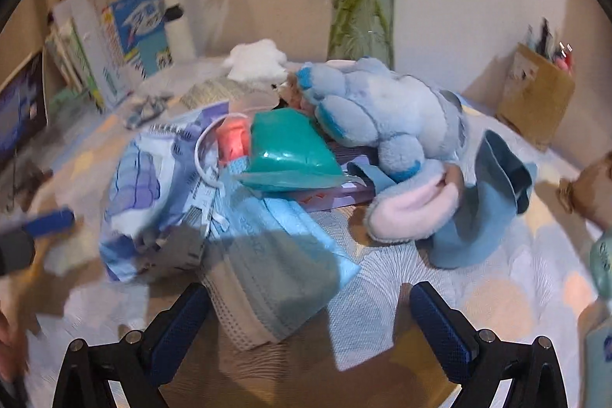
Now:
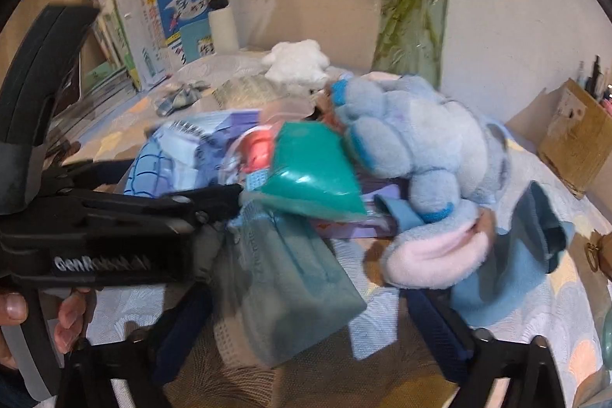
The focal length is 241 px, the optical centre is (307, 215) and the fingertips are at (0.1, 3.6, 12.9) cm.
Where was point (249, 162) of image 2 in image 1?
[226, 154]
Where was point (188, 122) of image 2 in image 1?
[162, 124]
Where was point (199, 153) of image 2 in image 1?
[176, 148]
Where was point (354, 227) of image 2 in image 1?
[333, 197]
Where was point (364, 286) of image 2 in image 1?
[353, 248]
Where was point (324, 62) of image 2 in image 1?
[281, 58]
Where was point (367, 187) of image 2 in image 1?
[340, 159]
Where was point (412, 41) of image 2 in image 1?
[363, 28]
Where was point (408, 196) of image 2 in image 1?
[378, 161]
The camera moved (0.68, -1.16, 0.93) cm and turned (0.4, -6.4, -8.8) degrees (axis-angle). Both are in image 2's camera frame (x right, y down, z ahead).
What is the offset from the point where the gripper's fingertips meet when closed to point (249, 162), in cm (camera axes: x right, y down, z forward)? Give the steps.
Same point in image 1: (226, 154)
Lens distortion: too large to triangulate
Estimated depth ≈ 13.4 cm
Right of the camera ≈ -3.4 cm
Down from the camera ≈ -3.1 cm
From the fingertips = (right, down, depth) - fingertips = (-3.4, -3.1, 13.4) - (0.1, 3.6, 12.9) = (-3.5, -6.7, 0.5) cm
Is that point where the fingertips would close? no
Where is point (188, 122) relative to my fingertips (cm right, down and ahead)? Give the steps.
Same point in image 1: (162, 124)
Lens distortion: too large to triangulate
Estimated depth ≈ 12.8 cm
Right of the camera ≈ -7.4 cm
Down from the camera ≈ -5.8 cm
From the fingertips = (right, down, depth) - fingertips = (-7.4, -5.8, 12.8) - (0.1, 3.6, 12.9) = (-7.5, -9.4, -0.1) cm
Is that point where the fingertips would close? no
